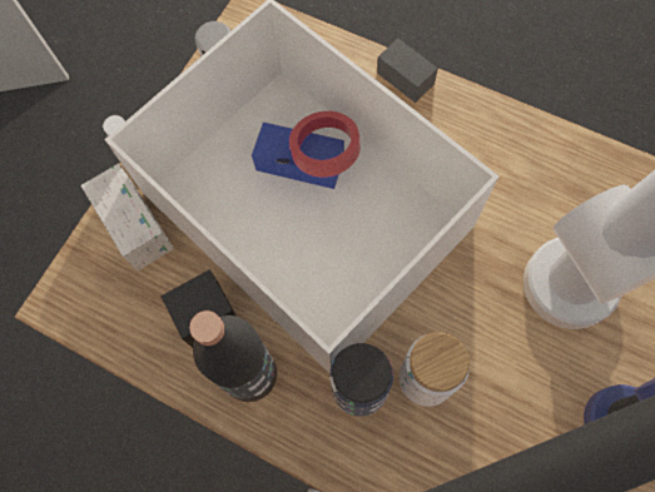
farther from lens, the jar at x=361, y=378 or the block at x=281, y=148 ... The block
distant one of the surface at x=524, y=61, the box at x=406, y=70 ... The surface at x=524, y=61
the block at x=281, y=148–the jar at x=361, y=378 distance ... 37.3 cm
Euclidean the surface at x=302, y=147–the box at x=406, y=70 ... 20.5 cm
